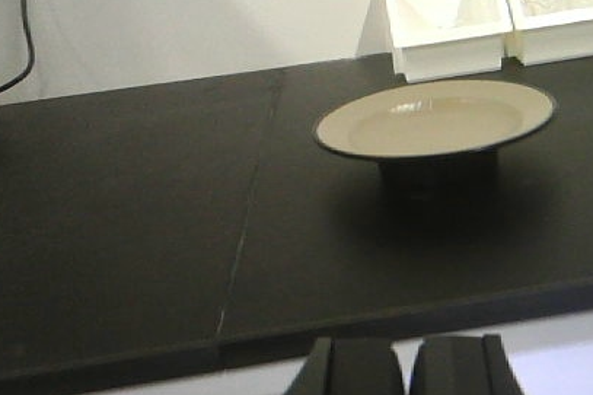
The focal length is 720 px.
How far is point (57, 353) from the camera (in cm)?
46.9
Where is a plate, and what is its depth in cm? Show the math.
Pixel: (440, 118)
Edges: (314, 132), (553, 106)
Size in pixels = sqrt((553 - 314)^2 + (132 - 106)^2) = 240 px
Actual size: about 21.8 cm
Depth = focal length * actual size / size in pixels = 720 * 21.8 / 240 = 65.4 cm
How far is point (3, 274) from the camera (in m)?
0.584
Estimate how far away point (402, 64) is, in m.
0.953
